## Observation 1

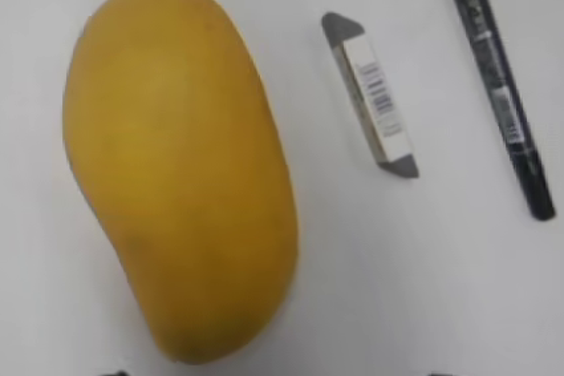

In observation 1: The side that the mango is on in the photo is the left.
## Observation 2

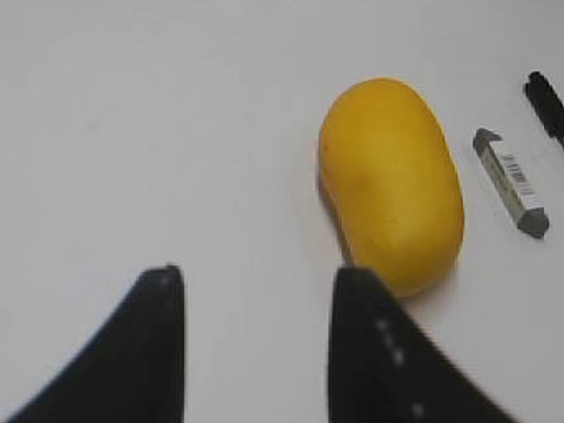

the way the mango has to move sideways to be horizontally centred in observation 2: left.
